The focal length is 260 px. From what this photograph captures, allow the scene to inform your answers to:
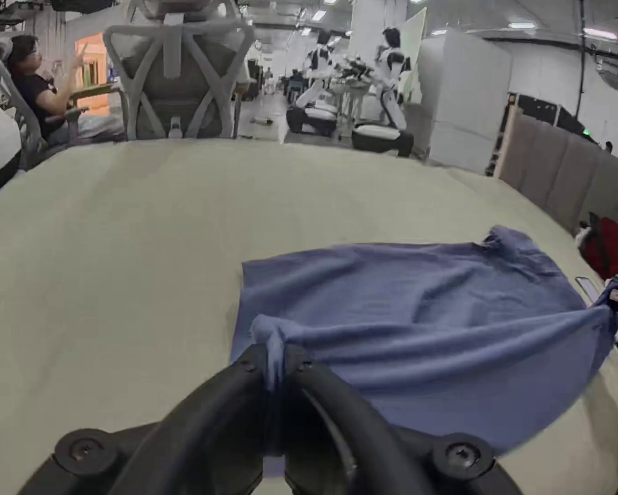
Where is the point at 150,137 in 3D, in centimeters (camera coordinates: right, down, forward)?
(-60.9, -43.1, 82.3)

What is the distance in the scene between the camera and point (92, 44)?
10.785 feet

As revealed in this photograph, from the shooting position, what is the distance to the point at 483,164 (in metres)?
2.793

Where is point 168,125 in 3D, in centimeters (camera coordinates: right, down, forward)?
(-51.2, -45.7, 79.8)

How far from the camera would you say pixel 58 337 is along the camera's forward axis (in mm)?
168

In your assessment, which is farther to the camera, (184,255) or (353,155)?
(353,155)

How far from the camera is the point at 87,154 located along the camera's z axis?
0.641 m

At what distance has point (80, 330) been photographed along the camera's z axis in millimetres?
185

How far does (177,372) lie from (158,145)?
806mm

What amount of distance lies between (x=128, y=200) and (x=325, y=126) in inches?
131.01

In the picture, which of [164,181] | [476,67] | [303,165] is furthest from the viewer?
[476,67]

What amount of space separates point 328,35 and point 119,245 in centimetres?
379.6

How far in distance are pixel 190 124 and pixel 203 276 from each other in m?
0.807

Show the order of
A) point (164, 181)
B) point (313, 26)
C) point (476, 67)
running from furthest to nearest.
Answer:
point (313, 26) → point (476, 67) → point (164, 181)

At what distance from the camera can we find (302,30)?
5142mm

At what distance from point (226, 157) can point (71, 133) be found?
100.7cm

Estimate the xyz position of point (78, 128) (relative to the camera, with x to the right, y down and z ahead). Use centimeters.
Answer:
(-117.0, -61.7, 87.8)

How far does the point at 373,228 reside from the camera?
445 mm

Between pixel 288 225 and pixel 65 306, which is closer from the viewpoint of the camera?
pixel 65 306

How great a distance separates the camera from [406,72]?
243.2 centimetres

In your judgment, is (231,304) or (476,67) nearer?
(231,304)

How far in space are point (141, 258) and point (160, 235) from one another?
0.184 ft

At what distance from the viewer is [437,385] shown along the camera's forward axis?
0.639 feet
